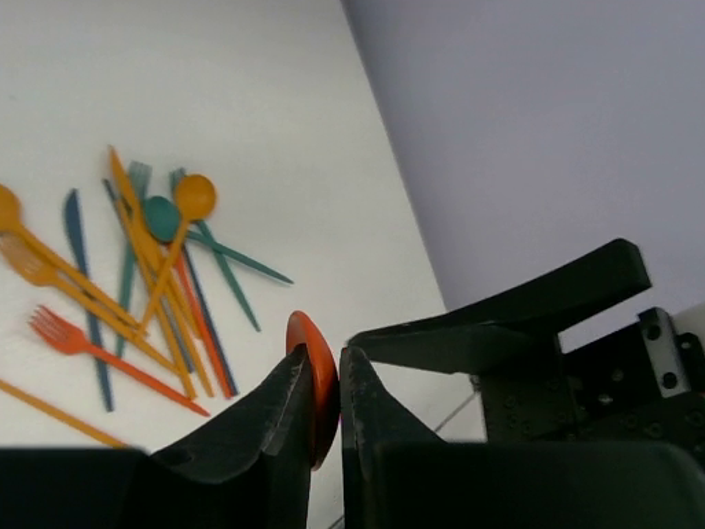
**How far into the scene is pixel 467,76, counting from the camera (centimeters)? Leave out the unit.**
74.5

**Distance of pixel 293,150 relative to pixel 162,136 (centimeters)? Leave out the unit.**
16.8

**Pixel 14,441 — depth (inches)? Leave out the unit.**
14.7

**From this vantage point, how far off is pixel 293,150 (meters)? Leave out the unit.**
0.645

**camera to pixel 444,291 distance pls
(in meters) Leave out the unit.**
0.850

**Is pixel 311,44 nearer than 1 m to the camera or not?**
yes

